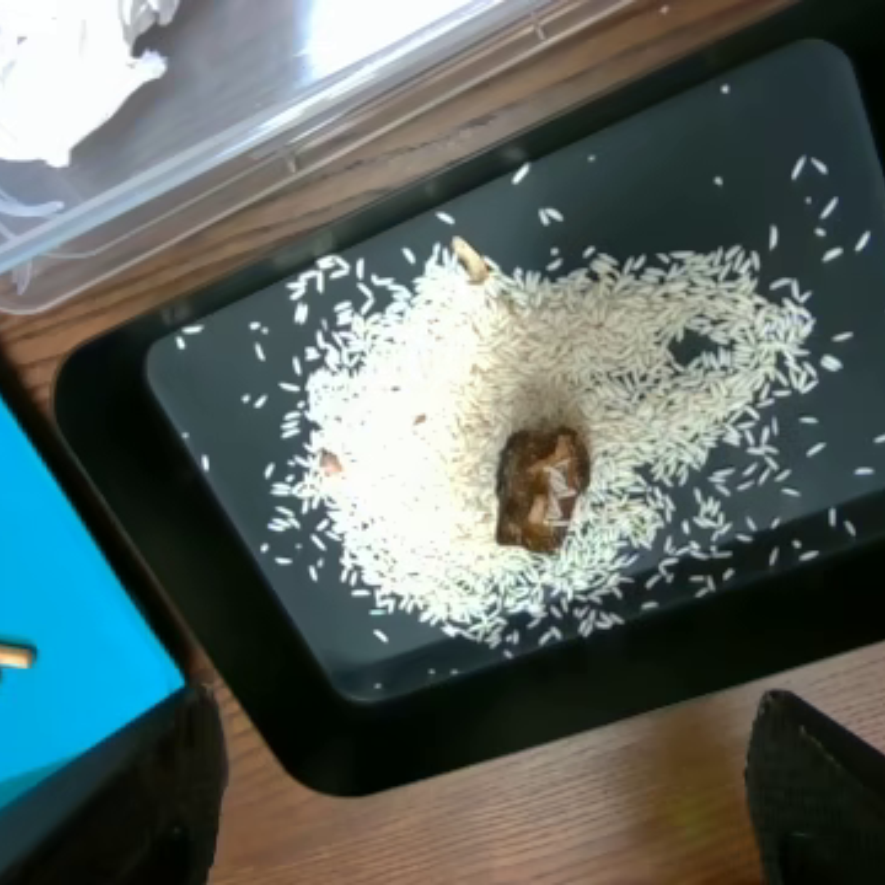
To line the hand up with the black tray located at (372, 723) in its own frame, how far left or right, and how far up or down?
Left by 45 mm, then down by 167 mm
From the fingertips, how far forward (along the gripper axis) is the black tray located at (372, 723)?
173 mm
